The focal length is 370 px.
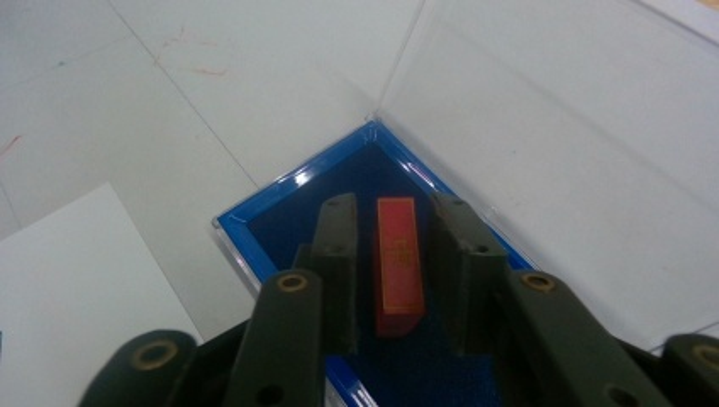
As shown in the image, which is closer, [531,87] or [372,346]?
[372,346]

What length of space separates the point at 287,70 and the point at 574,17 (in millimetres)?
186

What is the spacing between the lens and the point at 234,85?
20.2 centimetres

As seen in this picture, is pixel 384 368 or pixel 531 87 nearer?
pixel 384 368

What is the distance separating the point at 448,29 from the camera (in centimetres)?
22.6

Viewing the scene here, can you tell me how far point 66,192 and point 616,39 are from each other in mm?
315

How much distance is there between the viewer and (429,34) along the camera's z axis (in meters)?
0.224

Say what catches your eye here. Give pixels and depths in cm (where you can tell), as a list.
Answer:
- red block (399, 263)
- blue-lined box (280, 199): 15.0 cm

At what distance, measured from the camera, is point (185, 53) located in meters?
0.213

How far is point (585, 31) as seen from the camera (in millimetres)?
230

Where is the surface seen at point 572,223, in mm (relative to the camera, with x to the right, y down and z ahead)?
(97, 9, 166)

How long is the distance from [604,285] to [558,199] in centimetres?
4.2

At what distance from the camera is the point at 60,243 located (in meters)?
0.158

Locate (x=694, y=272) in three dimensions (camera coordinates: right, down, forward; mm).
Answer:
(143, 30, 156)

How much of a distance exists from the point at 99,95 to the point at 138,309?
0.124 metres

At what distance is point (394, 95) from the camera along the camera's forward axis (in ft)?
0.657

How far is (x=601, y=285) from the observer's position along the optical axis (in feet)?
0.501

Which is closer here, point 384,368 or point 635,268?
point 384,368
